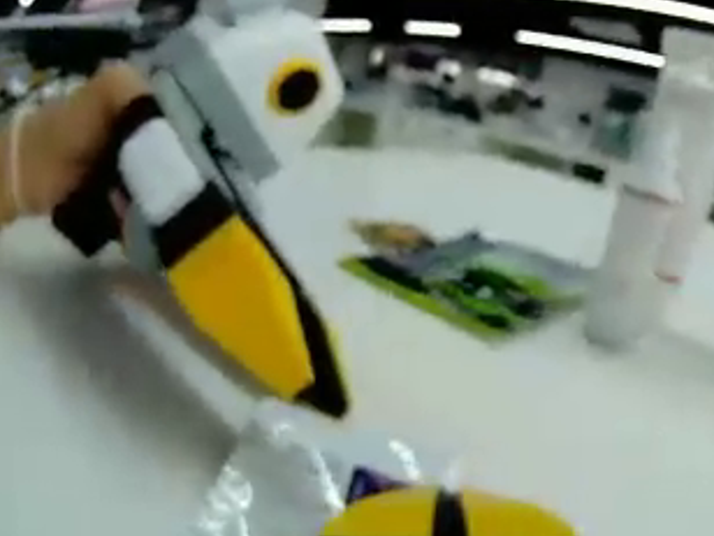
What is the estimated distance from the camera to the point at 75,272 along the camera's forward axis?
237 mm

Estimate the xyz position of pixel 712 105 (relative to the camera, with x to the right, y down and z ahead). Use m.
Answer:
(0.199, -0.097, 0.217)

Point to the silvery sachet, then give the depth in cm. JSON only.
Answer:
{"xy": [279, 497], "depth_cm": 12.5}

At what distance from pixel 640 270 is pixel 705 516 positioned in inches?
5.02

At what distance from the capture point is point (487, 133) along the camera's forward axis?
2.761 metres

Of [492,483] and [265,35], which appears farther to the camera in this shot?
[265,35]

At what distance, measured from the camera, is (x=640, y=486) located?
13.3 cm

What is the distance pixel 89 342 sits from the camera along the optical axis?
0.180 metres

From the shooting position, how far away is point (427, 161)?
824 millimetres

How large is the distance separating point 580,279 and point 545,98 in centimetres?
457.3

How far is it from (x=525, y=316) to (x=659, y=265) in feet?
0.305

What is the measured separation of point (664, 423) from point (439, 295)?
13.5 centimetres

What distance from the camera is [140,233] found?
0.558ft

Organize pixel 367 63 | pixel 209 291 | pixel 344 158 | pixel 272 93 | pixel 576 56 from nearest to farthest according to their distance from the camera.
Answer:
pixel 209 291 → pixel 272 93 → pixel 344 158 → pixel 576 56 → pixel 367 63

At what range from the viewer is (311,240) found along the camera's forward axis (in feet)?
1.107

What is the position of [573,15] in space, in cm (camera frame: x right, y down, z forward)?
(194.3, -244.1, 390.2)

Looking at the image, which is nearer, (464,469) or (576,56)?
(464,469)

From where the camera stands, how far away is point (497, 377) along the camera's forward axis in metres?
0.196
